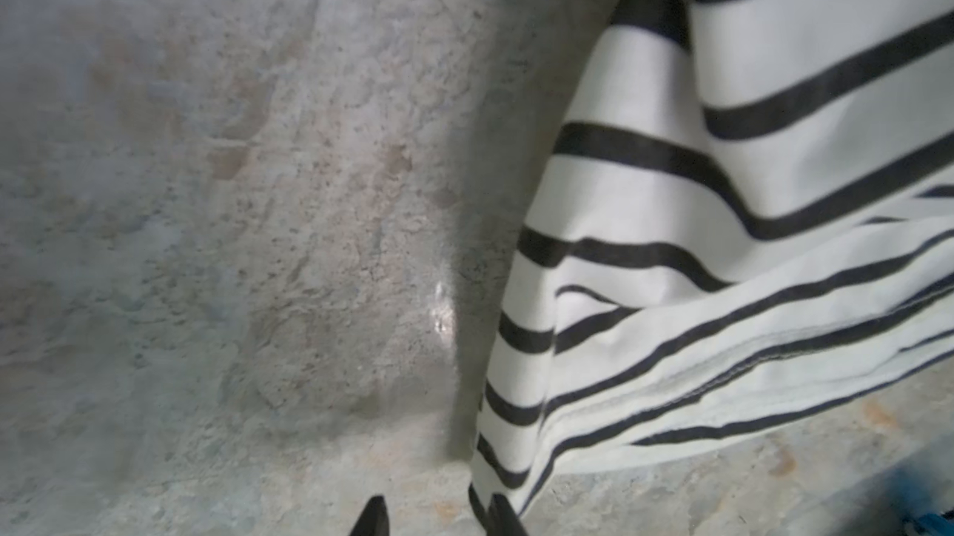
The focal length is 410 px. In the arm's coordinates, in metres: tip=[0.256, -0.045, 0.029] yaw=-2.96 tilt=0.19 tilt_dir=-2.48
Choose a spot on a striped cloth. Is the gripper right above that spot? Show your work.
Striped cloth: pixel (774, 239)
Going straight down, the gripper lands at: (417, 428)
Error right in the picture ~ 0.063 m
Error up in the picture ~ 0.062 m
Picture right, in the arm's axes = (cos(yaw), sin(yaw)) = (cos(-2.96), sin(-2.96)) = (-0.984, -0.181)
Picture up, in the arm's axes = (-sin(yaw), cos(yaw)) = (0.181, -0.984)
Move = error right * picture right + error up * picture up = 0.063 * (-0.984, -0.181) + 0.062 * (0.181, -0.984) = (-0.051, -0.072) m
New position = tip + move = (0.256, -0.045) + (-0.051, -0.072) = (0.205, -0.117) m
Length of the move = sqrt((-0.051)**2 + (-0.072)**2) = 0.088 m
Lined up (within 0.02 m)? 0.088 >= 0.02, so no
